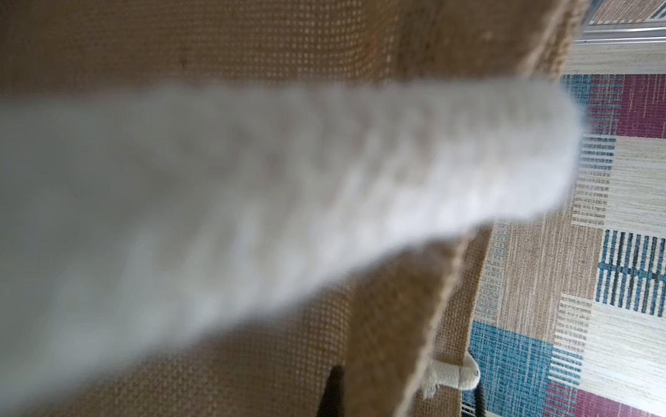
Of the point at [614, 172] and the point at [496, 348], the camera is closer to the point at [614, 172].
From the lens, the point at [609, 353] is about 64.8 centimetres away.
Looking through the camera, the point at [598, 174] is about 64.2 centimetres away.
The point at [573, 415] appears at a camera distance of 69.1 centimetres.
